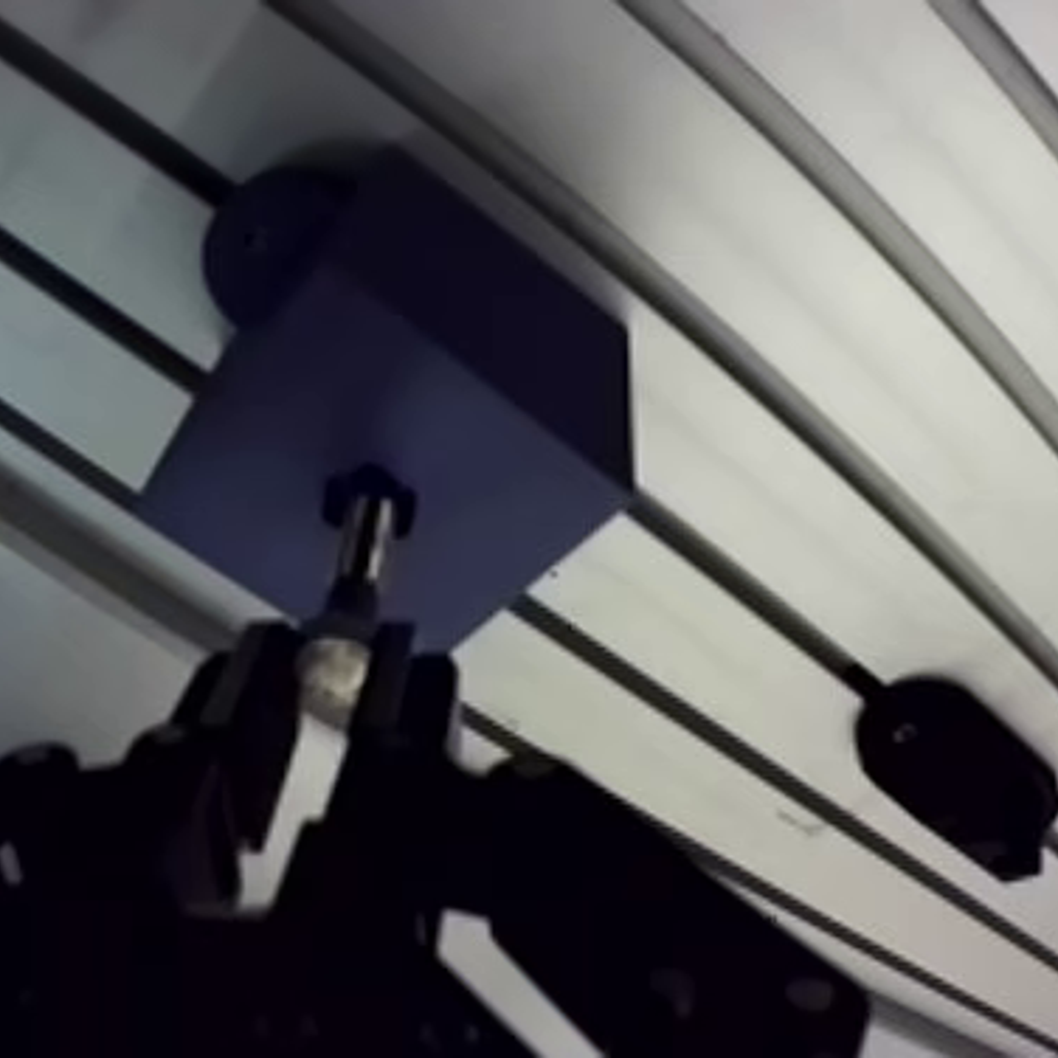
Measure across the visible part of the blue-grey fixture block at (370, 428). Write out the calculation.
True span ≈ 9.6 cm
Edge pixels: (251, 587), (511, 241)
Apparent span = √((511 - 251)² + (587 - 241)²) = 433 px
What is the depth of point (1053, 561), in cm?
29.8
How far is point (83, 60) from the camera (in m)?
0.22
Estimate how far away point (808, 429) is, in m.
0.29
